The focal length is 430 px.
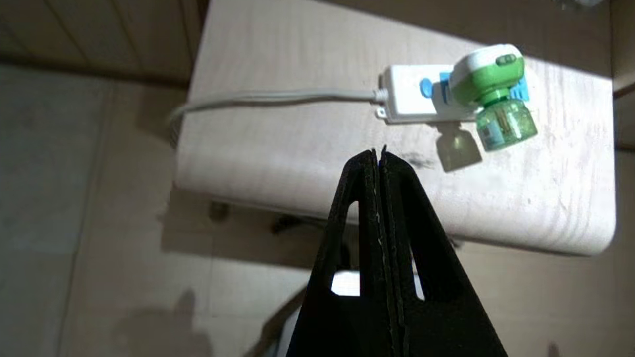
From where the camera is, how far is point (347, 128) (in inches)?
16.56

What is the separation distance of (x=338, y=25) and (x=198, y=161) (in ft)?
0.638

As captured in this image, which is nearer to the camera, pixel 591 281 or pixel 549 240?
pixel 549 240

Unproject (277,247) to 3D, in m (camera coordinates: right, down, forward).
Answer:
(-0.102, 0.178, 1.101)

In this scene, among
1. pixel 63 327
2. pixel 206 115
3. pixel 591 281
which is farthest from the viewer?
pixel 591 281

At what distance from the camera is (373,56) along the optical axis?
0.436 m

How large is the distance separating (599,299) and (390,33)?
1186mm

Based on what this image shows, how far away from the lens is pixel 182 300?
105.1 cm

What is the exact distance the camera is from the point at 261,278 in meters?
1.083

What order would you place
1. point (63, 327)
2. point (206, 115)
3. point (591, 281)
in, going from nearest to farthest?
point (206, 115), point (63, 327), point (591, 281)

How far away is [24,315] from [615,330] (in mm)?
1564

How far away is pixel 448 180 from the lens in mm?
430

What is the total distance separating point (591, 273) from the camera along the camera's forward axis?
1.214 metres

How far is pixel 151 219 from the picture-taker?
1.064 meters

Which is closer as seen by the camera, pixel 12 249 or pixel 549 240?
pixel 549 240

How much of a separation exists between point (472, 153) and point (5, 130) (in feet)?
3.635

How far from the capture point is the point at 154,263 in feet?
3.454

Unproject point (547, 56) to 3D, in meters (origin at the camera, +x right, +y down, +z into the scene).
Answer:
(0.263, -0.139, 0.472)

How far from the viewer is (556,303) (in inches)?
46.68

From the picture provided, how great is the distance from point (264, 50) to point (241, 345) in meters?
0.841

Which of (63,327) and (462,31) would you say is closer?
(462,31)

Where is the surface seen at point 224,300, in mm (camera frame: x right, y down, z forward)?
(-231, 302, 1062)

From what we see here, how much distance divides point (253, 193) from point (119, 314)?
0.800 meters
